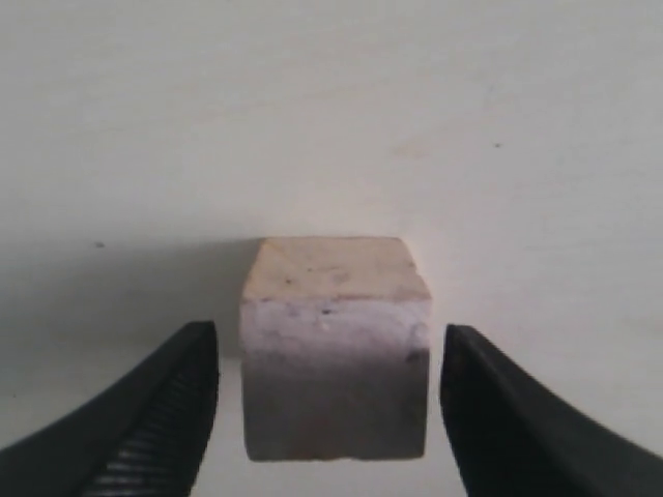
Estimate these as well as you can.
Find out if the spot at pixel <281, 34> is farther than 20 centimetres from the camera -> No.
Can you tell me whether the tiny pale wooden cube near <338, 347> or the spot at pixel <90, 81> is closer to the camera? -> I'd say the tiny pale wooden cube near <338, 347>.
